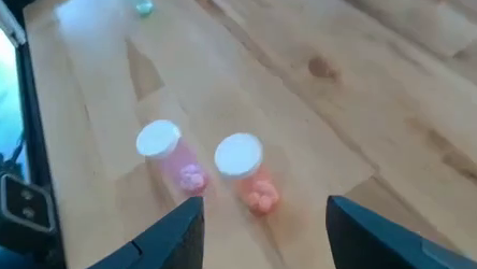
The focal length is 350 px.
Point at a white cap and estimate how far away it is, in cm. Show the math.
Position in the image: (239, 149)
Endpoints: (215, 156), (262, 156)
Size in pixels = 262 - 215 = 47 px
Actual size ≈ 2.7 cm
Depth = focal length * actual size / size in pixels = 350 * 2.7 / 47 = 20.1 cm
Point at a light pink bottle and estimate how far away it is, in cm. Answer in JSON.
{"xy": [160, 144], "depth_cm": 21.3}
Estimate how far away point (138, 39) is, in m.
0.39
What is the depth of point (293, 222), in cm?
22.5
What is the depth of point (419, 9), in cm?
28.8
